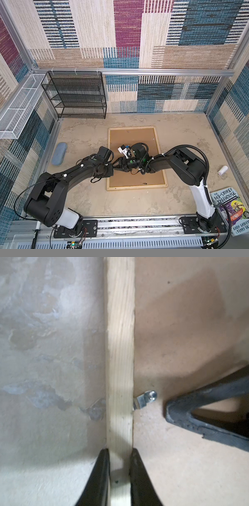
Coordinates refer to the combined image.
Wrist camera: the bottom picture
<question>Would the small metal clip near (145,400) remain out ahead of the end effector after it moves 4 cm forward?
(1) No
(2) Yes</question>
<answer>(1)</answer>
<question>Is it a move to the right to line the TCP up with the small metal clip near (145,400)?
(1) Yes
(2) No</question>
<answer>(1)</answer>
